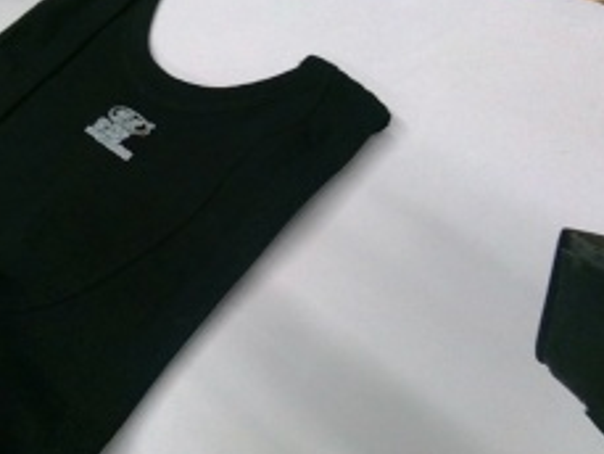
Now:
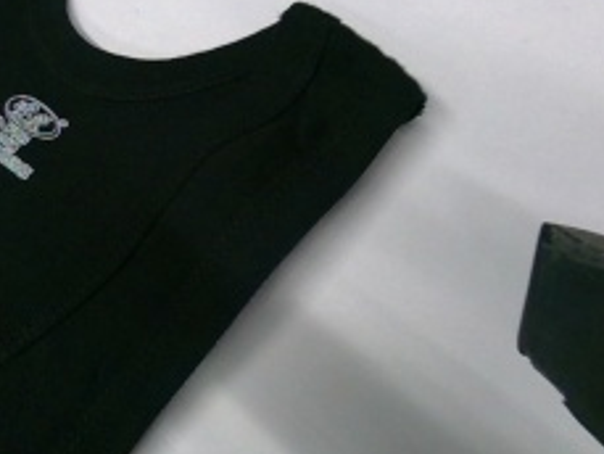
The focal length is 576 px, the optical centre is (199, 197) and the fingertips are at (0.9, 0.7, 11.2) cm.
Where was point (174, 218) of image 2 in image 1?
[227, 190]
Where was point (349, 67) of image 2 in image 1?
[343, 97]
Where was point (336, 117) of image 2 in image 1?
[334, 126]
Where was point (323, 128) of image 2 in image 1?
[325, 133]
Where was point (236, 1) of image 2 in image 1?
[268, 50]
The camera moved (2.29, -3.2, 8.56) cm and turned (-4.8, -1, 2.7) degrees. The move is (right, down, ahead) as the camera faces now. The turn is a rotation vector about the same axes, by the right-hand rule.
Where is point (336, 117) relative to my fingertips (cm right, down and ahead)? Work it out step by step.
Same point in image 1: (334, 126)
Lens distortion: small
With the camera's turn undone = (334, 126) rotated by (4.8, 1, -2.7) degrees = (342, 69)
Disparity in y = 69 - 117 = -48 px
Pixels from centre = 69 - 197 = -128 px
Depth = (focal length × move down - pixels from centre × move ahead) / disparity = (576 × (-3.2) - (-128) × 8.56) / (-48) = (-1843.2 - (-1095.68)) / (-48) = -747.52 / (-48) = 15.6 cm
Right of the camera = (x - centre x) × depth / focal length = (336 - 199) × 15.6 / 576 = 3.7 cm
Down from the camera = (y - centre y) × depth / focal length = (117 - 197) × 15.6 / 576 = -2.2 cm
From the fingertips = (right, down, depth) - fingertips = (3.7, -2.2, 15.6) - (0.9, 0.7, 11.2) = (2.8, -2.9, 4.4) cm
Between the fingers? no
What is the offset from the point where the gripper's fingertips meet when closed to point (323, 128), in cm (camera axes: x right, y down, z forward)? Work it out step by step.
Same point in image 1: (325, 133)
Lens distortion: small
With the camera's turn undone = (325, 133) rotated by (4.8, 1, -2.7) degrees = (333, 77)
Disparity in y = 77 - 128 = -51 px
Pixels from centre = 77 - 197 = -120 px
Depth = (focal length × move down - pixels from centre × move ahead) / disparity = (576 × (-3.2) - (-120) × 8.56) / (-51) = (-1843.2 - (-1027.2)) / (-51) = -816 / (-51) = 16.0 cm
Right of the camera = (x - centre x) × depth / focal length = (323 - 199) × 16.0 / 576 = 3.4 cm
Down from the camera = (y - centre y) × depth / focal length = (128 - 197) × 16.0 / 576 = -1.9 cm
From the fingertips = (right, down, depth) - fingertips = (3.4, -1.9, 16.0) - (0.9, 0.7, 11.2) = (2.5, -2.6, 4.8) cm
Between the fingers? no
